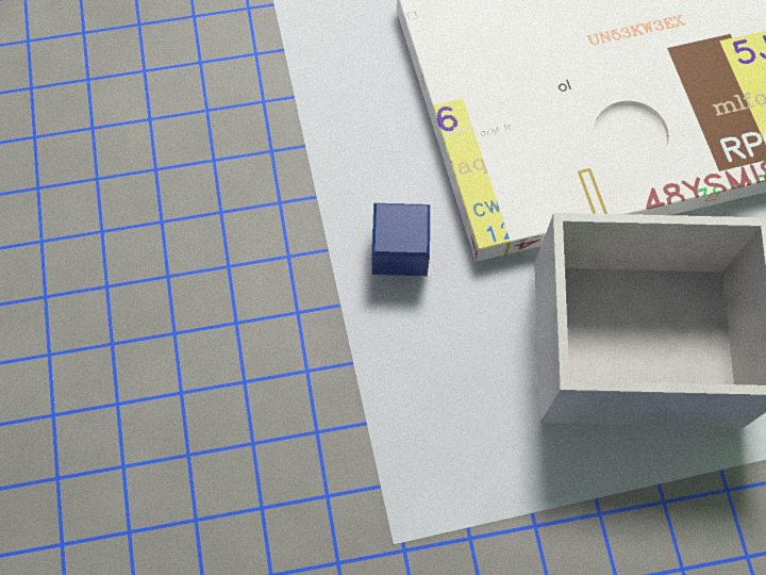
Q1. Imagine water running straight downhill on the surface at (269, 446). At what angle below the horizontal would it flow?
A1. Around 0°

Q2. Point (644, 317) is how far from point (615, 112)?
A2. Around 10 centimetres

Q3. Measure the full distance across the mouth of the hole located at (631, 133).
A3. Around 3 centimetres

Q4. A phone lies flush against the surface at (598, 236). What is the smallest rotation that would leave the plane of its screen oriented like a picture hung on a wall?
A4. Around 0°

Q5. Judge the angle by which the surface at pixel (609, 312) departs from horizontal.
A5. Around 0°

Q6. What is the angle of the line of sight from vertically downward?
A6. Around 21°

